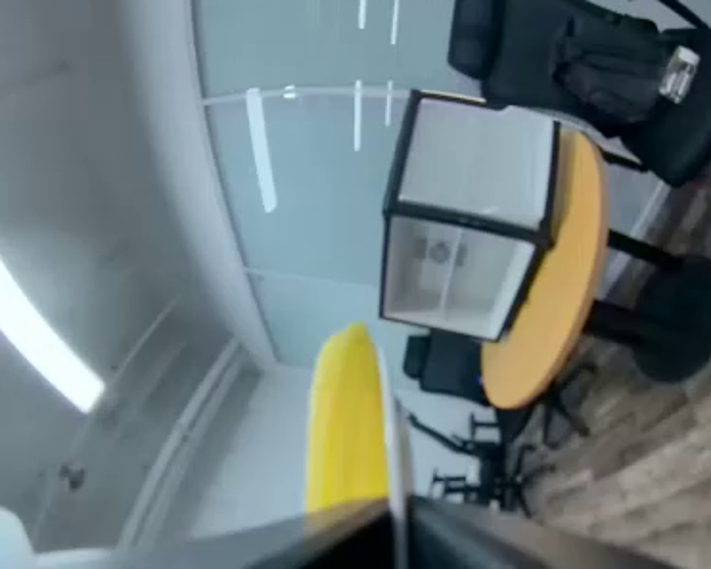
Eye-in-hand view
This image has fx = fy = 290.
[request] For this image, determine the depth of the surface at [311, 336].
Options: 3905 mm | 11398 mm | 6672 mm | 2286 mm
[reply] 2286 mm
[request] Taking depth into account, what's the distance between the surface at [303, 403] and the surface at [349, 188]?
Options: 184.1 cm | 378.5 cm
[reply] 184.1 cm
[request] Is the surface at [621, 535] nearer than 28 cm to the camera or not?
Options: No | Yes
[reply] No
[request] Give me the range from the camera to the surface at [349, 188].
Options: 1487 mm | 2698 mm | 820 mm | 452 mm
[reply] 1487 mm
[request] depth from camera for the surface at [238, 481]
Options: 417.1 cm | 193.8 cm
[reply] 193.8 cm
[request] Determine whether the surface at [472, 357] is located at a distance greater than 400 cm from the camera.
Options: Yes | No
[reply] No
